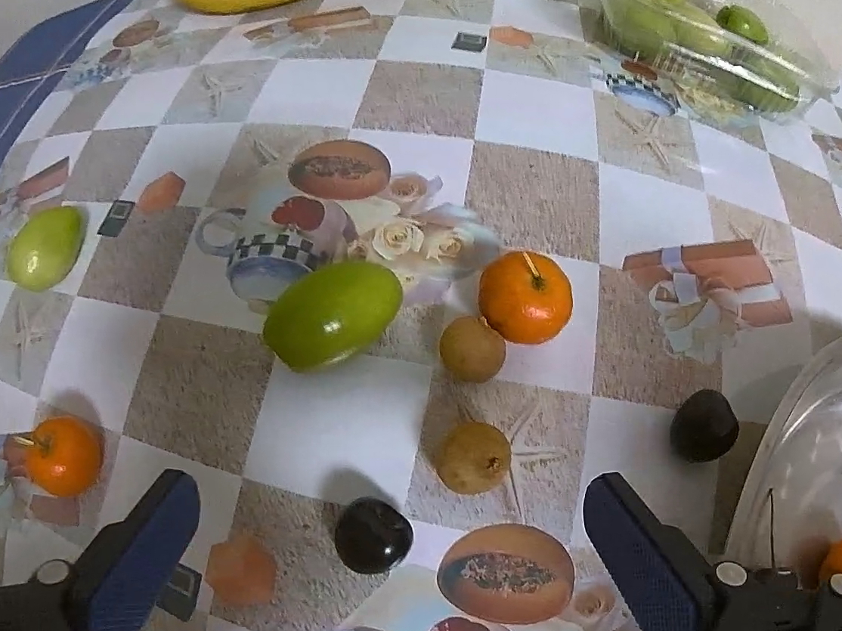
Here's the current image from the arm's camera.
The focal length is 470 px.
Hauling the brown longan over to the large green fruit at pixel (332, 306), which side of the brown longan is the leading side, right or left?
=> left
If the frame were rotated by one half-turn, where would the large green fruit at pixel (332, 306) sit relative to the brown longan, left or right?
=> right
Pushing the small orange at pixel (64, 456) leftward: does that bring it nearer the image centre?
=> no
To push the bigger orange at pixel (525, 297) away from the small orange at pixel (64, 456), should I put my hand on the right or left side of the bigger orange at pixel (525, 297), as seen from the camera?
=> left
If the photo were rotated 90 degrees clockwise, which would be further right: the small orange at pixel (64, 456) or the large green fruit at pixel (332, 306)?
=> the large green fruit
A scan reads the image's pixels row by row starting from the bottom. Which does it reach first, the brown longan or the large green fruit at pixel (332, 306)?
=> the brown longan
